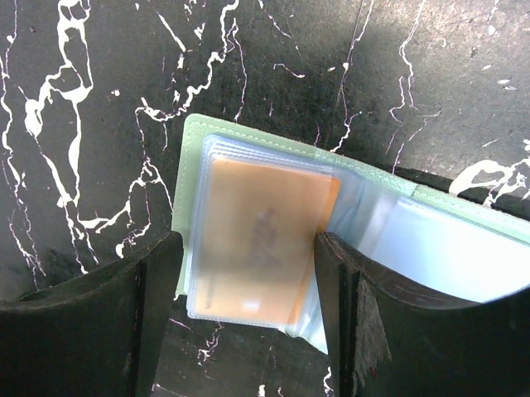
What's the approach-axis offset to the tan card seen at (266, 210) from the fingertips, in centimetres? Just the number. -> 0.6
